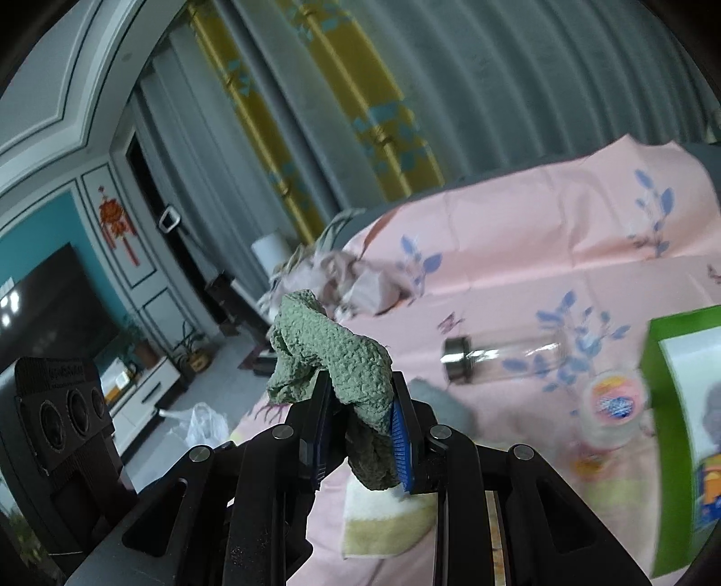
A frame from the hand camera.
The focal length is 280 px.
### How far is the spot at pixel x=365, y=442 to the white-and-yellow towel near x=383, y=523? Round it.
21 cm

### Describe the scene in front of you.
My gripper is holding a crumpled green cloth over a pink surface printed with blue leaves, where a clear container with a dark lid lies on its side near a few other items. Grey curtains with yellow panels hang behind it. To the left, the room opens up to a large dark screen on a teal wall, a white cabinet and a red hanging decoration.

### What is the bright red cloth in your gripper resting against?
The cloth in my gripper is green, not red, and it's being held up above a pink sheet with blue leaf patterns.

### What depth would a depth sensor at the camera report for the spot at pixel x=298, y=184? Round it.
111 cm

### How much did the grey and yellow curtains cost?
I can't tell what the curtains cost just from looking at them.

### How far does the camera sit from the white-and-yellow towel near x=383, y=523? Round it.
22 cm

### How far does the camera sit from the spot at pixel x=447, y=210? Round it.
57 cm

